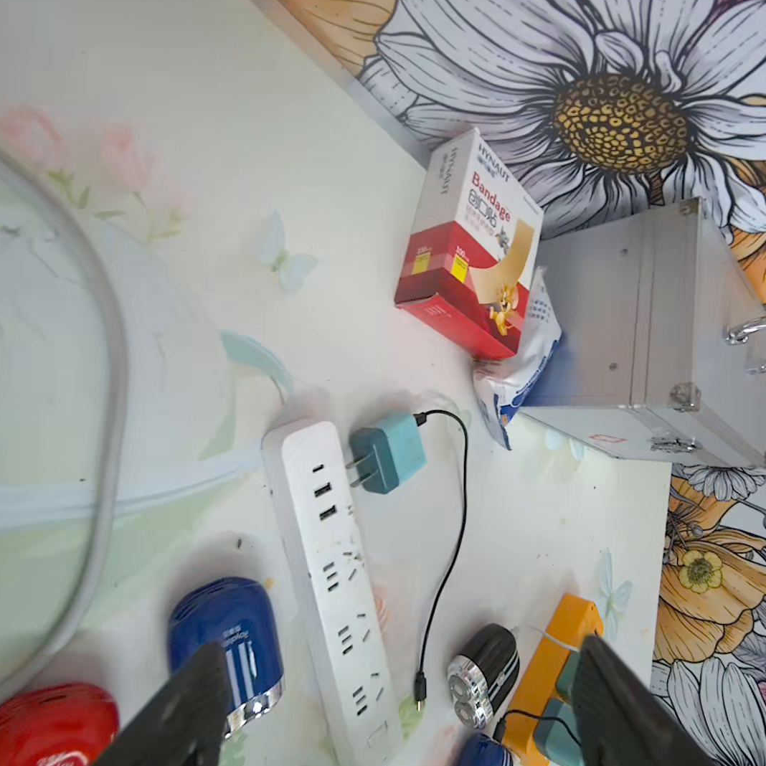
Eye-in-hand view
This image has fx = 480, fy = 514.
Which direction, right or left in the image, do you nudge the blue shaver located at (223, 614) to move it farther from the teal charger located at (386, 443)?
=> left
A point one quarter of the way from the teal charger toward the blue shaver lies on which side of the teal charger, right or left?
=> left
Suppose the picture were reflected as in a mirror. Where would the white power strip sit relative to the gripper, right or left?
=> right
